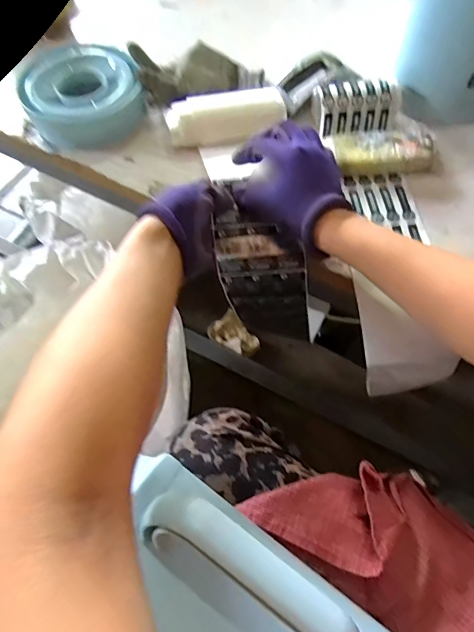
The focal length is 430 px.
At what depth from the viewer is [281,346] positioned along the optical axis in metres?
0.975

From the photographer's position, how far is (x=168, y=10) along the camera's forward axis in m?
0.704

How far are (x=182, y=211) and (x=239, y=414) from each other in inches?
8.70

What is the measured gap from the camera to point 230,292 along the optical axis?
20.73 inches

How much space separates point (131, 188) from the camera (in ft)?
1.720

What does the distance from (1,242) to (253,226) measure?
0.856m

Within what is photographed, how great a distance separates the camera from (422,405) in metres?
0.893

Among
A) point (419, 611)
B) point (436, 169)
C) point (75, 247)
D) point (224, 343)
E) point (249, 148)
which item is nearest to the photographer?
point (419, 611)

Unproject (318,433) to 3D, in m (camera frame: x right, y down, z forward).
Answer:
(0.169, 0.242, 0.882)

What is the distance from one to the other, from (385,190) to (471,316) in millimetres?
236

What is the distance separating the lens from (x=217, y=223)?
48.0cm

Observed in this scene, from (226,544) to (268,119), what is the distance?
480 millimetres

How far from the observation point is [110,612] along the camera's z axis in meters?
0.148

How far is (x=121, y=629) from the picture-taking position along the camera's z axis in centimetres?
14.6

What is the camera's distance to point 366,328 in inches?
18.50

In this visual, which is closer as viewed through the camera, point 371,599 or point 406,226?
point 371,599

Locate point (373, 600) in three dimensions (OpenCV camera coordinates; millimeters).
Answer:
(117, 242, 365)

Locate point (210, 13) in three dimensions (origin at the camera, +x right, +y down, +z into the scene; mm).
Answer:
(-45, -506, 715)

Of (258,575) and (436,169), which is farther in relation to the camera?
(436,169)

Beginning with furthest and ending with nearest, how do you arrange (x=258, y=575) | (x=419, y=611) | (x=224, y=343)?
1. (x=224, y=343)
2. (x=419, y=611)
3. (x=258, y=575)

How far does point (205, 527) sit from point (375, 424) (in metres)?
0.682

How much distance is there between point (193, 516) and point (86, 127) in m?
0.493
